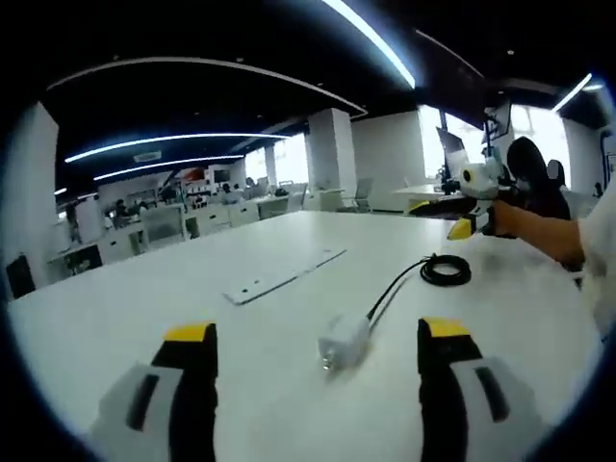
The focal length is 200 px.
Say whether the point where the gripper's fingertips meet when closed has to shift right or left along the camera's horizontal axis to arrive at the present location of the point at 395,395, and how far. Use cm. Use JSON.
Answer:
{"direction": "right", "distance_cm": 7.4}

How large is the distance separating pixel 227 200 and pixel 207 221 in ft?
2.935

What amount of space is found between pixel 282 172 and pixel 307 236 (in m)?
5.874

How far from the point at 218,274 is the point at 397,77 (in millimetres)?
4184

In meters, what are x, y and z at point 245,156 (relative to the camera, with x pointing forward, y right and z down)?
(6.116, -2.215, -2.430)

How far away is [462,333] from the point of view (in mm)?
65

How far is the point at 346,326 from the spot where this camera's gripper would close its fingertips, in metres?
0.077

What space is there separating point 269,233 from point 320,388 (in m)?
0.636

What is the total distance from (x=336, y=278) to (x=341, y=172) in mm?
4105

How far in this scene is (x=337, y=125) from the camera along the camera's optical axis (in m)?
4.072

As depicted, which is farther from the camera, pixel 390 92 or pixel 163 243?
pixel 390 92

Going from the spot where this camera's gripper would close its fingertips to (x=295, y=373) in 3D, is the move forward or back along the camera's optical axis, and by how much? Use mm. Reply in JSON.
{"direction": "forward", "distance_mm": 39}

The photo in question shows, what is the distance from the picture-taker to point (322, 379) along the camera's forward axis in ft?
0.507

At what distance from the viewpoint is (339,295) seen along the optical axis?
1.004 feet

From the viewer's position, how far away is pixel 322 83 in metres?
2.998

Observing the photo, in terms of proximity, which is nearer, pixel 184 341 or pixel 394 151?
pixel 184 341

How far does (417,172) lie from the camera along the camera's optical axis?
4.205 meters

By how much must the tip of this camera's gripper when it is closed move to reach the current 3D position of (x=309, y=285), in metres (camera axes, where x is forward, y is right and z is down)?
(0.220, -0.004, 0.045)

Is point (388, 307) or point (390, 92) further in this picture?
point (390, 92)

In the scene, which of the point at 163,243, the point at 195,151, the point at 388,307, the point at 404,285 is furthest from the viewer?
the point at 195,151

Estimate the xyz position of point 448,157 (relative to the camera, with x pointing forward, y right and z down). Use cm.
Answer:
(68.9, 57.6, -31.2)

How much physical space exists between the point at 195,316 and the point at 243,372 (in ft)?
0.476

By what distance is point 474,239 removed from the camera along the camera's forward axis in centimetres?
44.7

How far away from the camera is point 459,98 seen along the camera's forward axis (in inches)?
24.20

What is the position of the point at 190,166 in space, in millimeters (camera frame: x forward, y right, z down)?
(5393, -3932, -2053)

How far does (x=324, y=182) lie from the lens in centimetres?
441.7

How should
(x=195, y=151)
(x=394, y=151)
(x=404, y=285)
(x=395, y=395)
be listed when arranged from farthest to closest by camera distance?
(x=195, y=151), (x=394, y=151), (x=404, y=285), (x=395, y=395)
